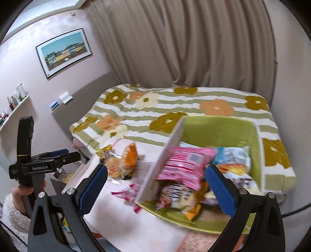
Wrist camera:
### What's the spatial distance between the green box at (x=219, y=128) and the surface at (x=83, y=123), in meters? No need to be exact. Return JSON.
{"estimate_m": 1.23}

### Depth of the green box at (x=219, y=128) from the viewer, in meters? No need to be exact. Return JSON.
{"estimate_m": 0.35}

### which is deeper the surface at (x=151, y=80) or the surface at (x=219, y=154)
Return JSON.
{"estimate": "surface at (x=151, y=80)"}

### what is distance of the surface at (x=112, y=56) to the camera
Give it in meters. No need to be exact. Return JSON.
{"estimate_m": 1.46}

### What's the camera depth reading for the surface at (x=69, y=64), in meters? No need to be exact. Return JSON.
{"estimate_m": 1.04}

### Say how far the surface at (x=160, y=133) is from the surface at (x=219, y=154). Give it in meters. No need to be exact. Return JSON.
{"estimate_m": 0.53}

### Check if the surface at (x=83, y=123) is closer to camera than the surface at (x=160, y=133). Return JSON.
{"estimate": false}

